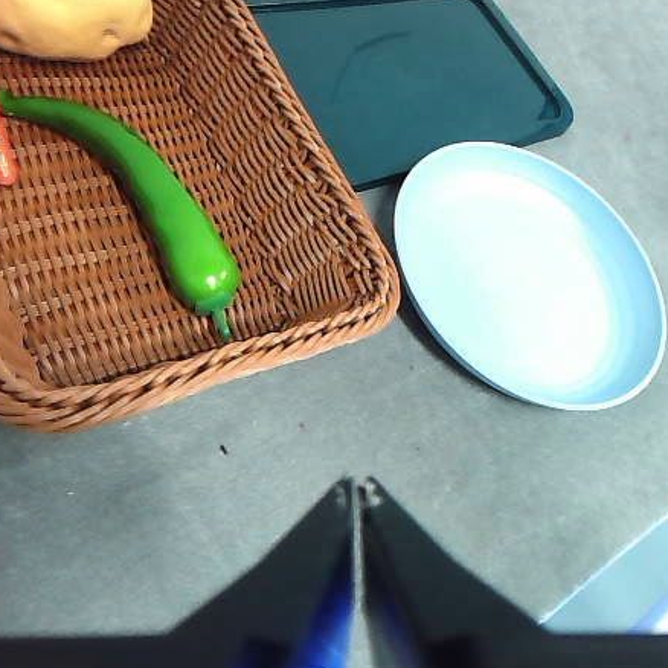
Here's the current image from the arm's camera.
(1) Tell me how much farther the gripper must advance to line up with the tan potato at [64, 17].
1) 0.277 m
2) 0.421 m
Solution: 1)
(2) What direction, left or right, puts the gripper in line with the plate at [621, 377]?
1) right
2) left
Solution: 1)
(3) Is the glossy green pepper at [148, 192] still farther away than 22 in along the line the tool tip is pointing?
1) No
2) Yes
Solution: 1)
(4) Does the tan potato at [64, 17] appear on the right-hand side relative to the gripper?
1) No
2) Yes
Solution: 1)
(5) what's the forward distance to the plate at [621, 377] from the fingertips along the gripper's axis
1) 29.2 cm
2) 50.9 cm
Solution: 1)
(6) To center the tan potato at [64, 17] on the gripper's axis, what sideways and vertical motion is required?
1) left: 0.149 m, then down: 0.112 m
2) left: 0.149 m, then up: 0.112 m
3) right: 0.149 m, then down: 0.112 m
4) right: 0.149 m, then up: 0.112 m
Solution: 2)
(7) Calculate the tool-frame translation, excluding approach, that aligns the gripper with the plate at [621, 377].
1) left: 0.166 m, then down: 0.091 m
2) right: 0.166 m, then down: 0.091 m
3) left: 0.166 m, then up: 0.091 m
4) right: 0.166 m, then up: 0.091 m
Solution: 2)
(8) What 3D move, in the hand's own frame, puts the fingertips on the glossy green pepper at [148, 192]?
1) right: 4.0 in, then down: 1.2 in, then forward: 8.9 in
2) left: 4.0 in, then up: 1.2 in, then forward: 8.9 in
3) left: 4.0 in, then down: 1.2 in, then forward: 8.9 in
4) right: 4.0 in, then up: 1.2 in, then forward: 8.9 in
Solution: 2)
